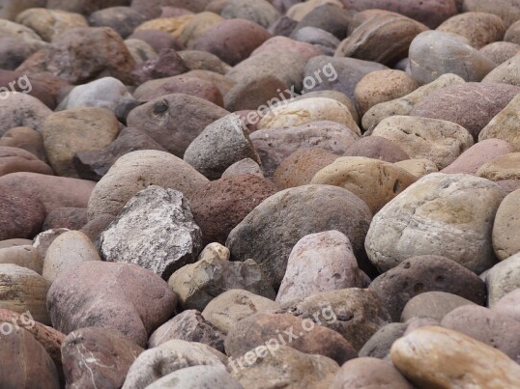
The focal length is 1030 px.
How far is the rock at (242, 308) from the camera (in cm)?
483.6
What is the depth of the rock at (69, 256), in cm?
545.7
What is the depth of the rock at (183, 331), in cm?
462.5
